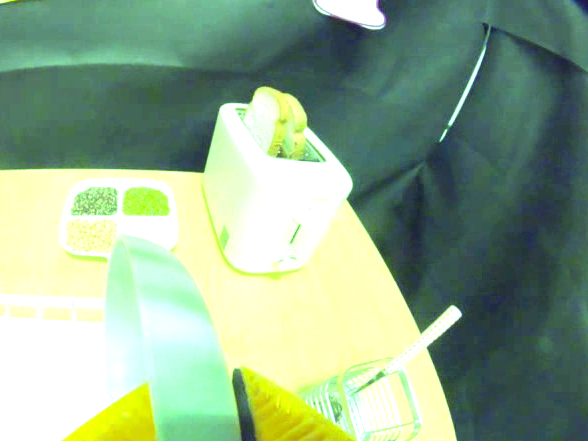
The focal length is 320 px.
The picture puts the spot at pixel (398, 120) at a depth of 30.7 inches.
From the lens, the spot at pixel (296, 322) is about 15.4 inches away.
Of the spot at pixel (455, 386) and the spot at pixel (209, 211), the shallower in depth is the spot at pixel (209, 211).
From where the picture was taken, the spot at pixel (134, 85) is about 18.7 inches away.
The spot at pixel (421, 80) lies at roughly 27.8 inches from the camera.
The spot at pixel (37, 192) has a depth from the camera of 16.0 inches.
